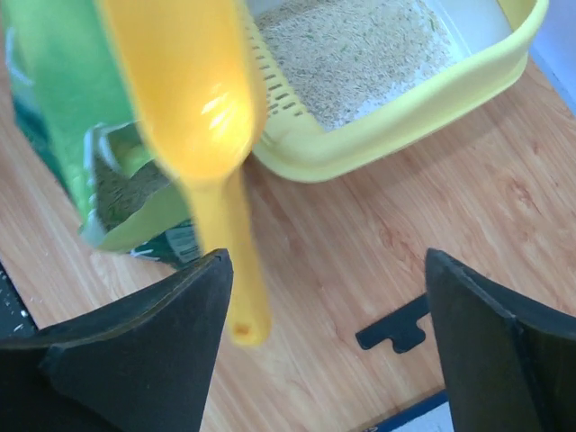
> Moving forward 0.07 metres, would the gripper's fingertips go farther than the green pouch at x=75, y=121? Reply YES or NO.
NO
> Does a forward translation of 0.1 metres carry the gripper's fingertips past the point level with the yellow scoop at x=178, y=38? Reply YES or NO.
YES
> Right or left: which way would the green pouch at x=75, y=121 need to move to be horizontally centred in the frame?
right
